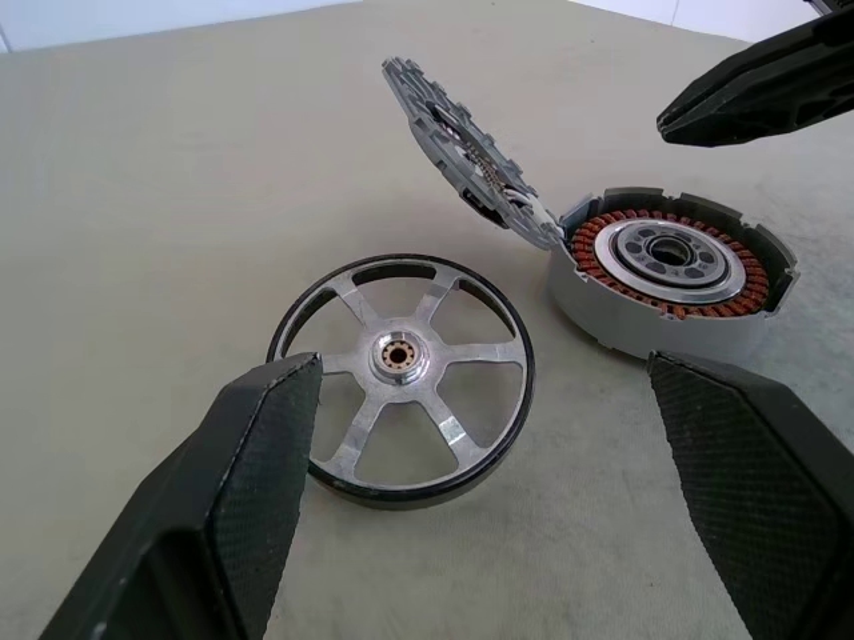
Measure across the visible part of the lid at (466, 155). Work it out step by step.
True size ≈ 8.6 cm
Edges: (384, 64), (549, 247)
Size in pixels = sqrt((549 - 384)^2 + (247 - 64)^2) = 246 px
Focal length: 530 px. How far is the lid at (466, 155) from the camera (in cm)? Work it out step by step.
Distance from the camera = focal length * true size / size in pixels = 530 * 8.6 / 246 = 18.5 cm
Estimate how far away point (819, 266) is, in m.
0.247
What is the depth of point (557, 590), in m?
0.143
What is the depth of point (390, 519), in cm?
15.6
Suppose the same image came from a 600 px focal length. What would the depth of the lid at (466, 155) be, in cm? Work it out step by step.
Distance from the camera = focal length * true size / size in pixels = 600 * 8.6 / 246 = 21.0 cm
